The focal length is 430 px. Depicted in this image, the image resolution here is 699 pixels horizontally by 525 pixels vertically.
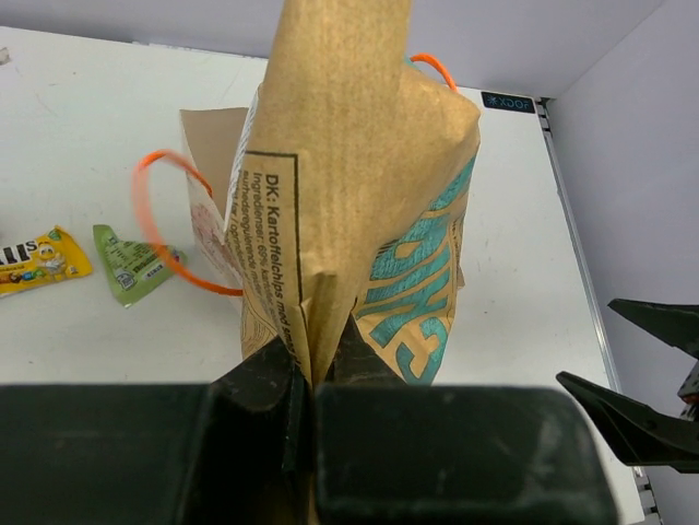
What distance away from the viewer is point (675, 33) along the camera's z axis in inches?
23.59

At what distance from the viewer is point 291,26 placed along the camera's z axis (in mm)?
73

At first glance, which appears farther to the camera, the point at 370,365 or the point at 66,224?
the point at 66,224

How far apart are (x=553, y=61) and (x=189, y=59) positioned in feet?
1.92

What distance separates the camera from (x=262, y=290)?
0.09m

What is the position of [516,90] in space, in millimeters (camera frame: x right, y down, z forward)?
(318, -321, 775)

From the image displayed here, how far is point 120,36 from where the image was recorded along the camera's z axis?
59.4 centimetres

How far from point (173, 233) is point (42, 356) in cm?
19.2

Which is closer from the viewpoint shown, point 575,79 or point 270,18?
point 270,18

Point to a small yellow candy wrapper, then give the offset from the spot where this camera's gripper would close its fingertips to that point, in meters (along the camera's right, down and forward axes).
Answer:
[37, 260], offset (-0.322, -0.023, 0.308)

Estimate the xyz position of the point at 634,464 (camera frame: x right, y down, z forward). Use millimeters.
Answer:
(217, 146, 314)

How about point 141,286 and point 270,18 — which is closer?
point 141,286

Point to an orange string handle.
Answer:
(147, 213)

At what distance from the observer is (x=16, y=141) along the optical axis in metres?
0.51

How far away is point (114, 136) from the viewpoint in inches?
21.55

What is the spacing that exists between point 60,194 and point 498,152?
647 millimetres

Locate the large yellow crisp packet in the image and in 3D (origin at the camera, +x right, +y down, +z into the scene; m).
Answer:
(360,164), at (0.004, -0.019, 0.082)

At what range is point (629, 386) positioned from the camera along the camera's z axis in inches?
26.06

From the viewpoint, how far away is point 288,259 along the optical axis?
8.5 cm
